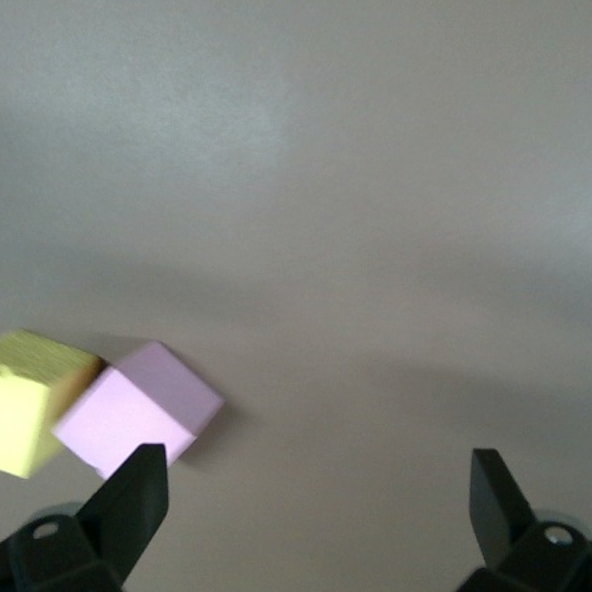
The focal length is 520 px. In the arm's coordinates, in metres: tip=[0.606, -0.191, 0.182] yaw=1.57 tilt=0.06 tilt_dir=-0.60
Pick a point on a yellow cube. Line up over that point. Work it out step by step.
Yellow cube: pixel (2, 402)
Spot straight below the gripper: (346, 335)
Error right in the picture ≈ -0.204 m
Error up in the picture ≈ -0.024 m
Picture right, in the arm's axes = (cos(yaw), sin(yaw)) = (cos(1.57), sin(1.57)) = (0.001, 1.000)
Picture up, in the arm's axes = (-sin(yaw), cos(yaw)) = (-1.000, 0.001)
Move = error right × picture right + error up × picture up = -0.204 × (0.001, 1.000) + (-0.024) × (-1.000, 0.001) = (0.024, -0.204) m
New position = tip + move = (0.606, -0.191) + (0.024, -0.204) = (0.630, -0.395) m
Length of the move = √(0.024² + (-0.204)²) = 0.205 m
Already lined up (within 0.02 m)? 0.205 ≥ 0.02, so no
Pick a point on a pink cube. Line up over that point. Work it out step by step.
Pink cube: pixel (138, 408)
Spot straight below the gripper: (346, 335)
Error right in the picture ≈ -0.120 m
Error up in the picture ≈ -0.028 m
Picture right, in the arm's axes = (cos(yaw), sin(yaw)) = (cos(1.57), sin(1.57)) = (0.001, 1.000)
Picture up, in the arm's axes = (-sin(yaw), cos(yaw)) = (-1.000, 0.001)
Move = error right × picture right + error up × picture up = -0.120 × (0.001, 1.000) + (-0.028) × (-1.000, 0.001) = (0.028, -0.120) m
New position = tip + move = (0.606, -0.191) + (0.028, -0.120) = (0.634, -0.311) m
Length of the move = √(0.028² + (-0.120)²) = 0.123 m
Already lined up (within 0.02 m)? 0.123 ≥ 0.02, so no
